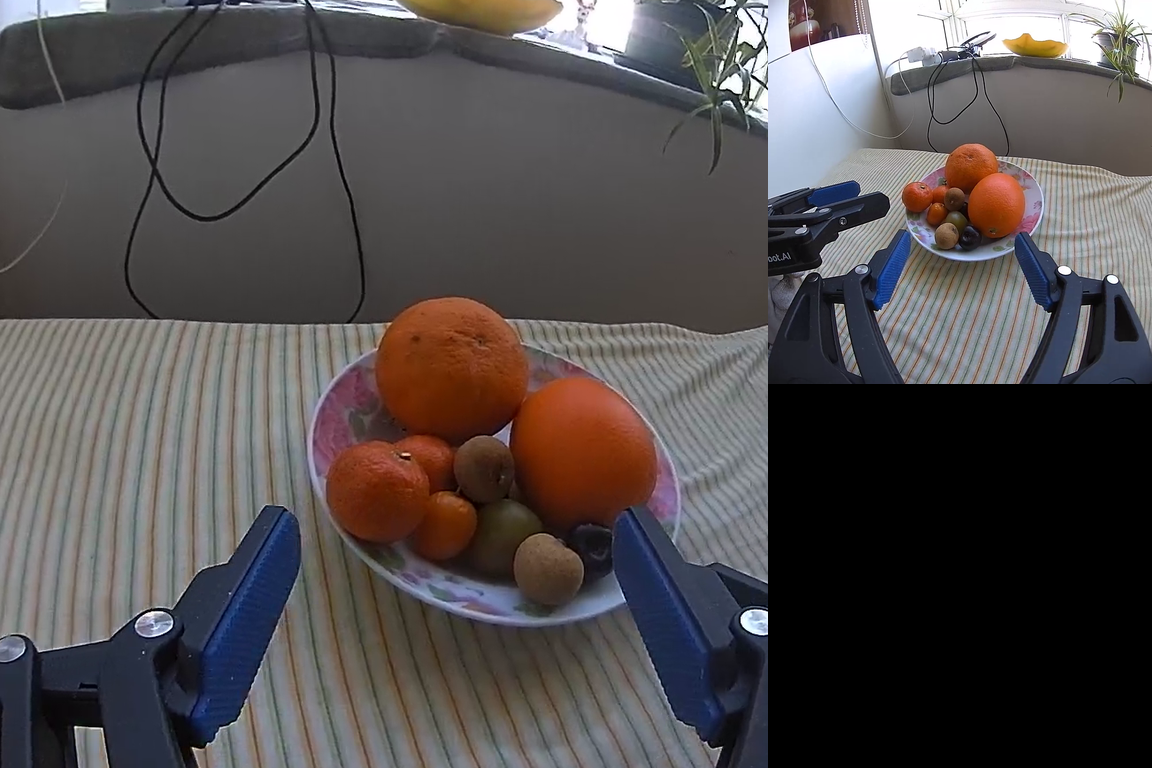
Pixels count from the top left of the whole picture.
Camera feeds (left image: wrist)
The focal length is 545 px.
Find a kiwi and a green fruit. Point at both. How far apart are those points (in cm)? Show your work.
Kiwi: at (483, 467), depth ≈ 21.4 cm
Green fruit: at (505, 536), depth ≈ 20.8 cm
Difference across the image ≈ 2.9 cm
Depth difference = 21.4 − 20.8 = 0.6 cm
Total distance = √(difference across the image² + depth difference²) = √(2.9² + 0.6²) = 3.0 cm
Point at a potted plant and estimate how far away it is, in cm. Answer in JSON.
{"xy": [698, 14], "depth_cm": 42.8}
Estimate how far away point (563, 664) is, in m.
0.195
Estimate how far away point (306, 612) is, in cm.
19.5
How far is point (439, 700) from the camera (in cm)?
17.6
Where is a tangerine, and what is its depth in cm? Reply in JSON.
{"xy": [377, 492], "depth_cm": 18.0}
